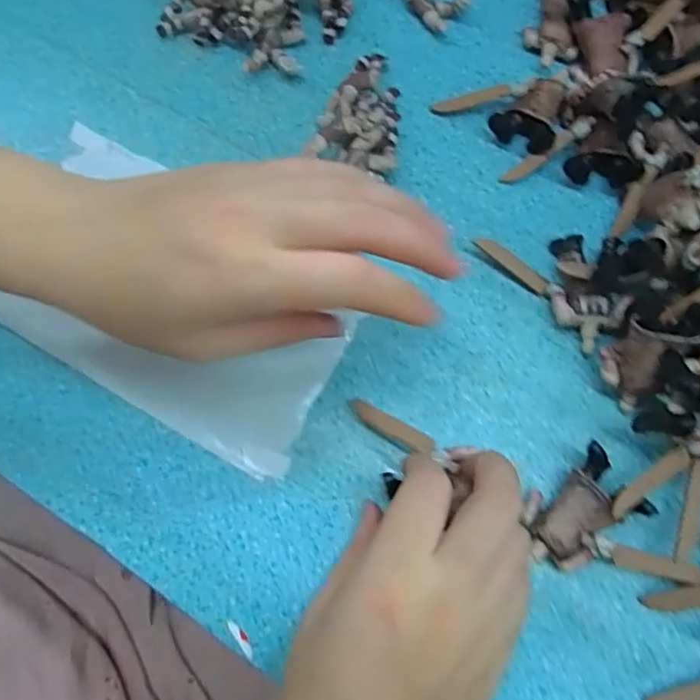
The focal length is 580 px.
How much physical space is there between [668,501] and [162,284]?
0.241 m

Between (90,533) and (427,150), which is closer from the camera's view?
(90,533)

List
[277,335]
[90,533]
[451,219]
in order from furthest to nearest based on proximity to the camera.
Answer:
1. [451,219]
2. [90,533]
3. [277,335]

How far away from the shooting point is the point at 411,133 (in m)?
0.335

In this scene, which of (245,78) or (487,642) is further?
(245,78)

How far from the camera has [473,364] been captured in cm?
29.2

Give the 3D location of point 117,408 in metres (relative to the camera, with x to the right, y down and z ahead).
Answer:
(-0.117, 0.029, 0.300)

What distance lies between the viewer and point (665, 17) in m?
0.318

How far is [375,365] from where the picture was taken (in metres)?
0.297

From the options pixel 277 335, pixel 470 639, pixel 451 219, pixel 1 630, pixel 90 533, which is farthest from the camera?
pixel 1 630

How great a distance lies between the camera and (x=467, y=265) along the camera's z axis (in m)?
0.311

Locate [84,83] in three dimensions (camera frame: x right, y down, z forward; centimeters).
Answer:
(-16.3, -16.6, 36.2)

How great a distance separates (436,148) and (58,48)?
250 millimetres

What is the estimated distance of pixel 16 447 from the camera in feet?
0.976

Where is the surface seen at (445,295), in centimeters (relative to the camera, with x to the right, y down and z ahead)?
(5.1, -2.9, 30.3)

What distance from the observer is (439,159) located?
1.091ft

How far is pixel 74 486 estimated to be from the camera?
29.0 centimetres

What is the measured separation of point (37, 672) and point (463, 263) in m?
0.334

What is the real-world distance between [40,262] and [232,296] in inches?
2.85

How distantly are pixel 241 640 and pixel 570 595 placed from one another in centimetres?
14.8

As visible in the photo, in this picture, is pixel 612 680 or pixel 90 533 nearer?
pixel 612 680

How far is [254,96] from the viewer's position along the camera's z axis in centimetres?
35.4

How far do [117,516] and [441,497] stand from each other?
161mm
